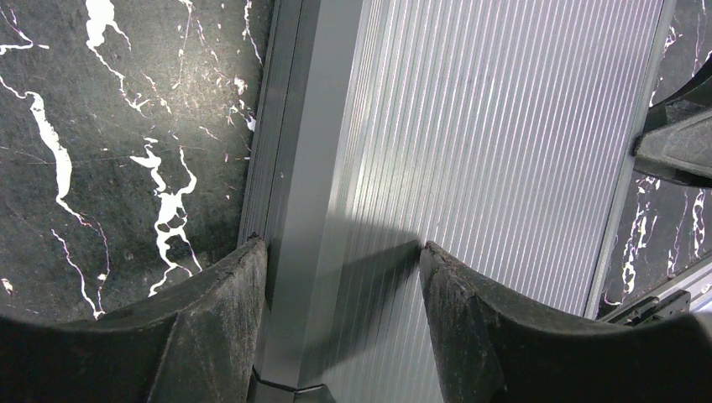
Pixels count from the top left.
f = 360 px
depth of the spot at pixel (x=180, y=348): 6.9 centimeters
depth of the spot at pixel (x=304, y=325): 13.0 centimeters
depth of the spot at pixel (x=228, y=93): 19.7 centimeters
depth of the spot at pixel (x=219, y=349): 9.1 centimeters
